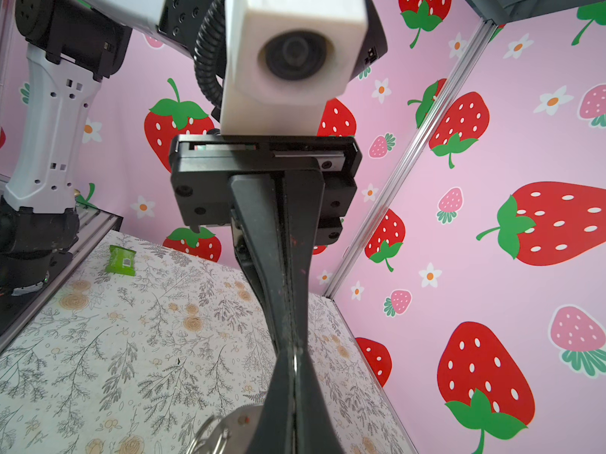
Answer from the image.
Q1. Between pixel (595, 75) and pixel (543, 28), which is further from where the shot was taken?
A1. Pixel (543, 28).

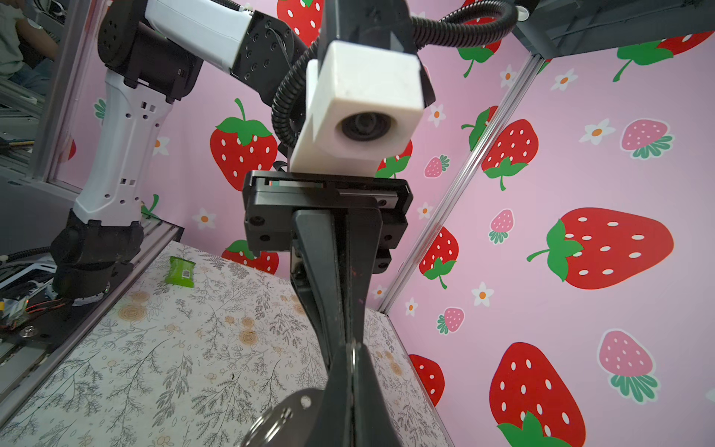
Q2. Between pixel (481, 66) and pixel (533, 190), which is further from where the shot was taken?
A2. Pixel (481, 66).

